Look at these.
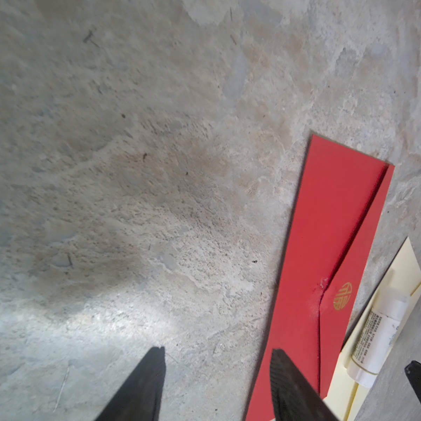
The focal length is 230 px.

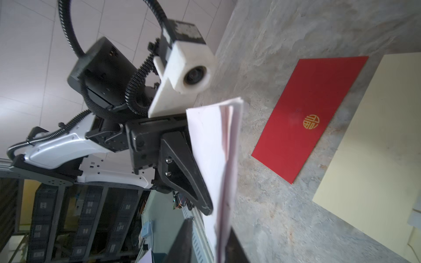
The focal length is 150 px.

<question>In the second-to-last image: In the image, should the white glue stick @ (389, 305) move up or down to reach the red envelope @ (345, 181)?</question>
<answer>up</answer>
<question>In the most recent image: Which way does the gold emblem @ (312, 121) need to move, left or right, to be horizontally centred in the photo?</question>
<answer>left</answer>
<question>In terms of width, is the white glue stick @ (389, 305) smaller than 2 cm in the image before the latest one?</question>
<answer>no</answer>
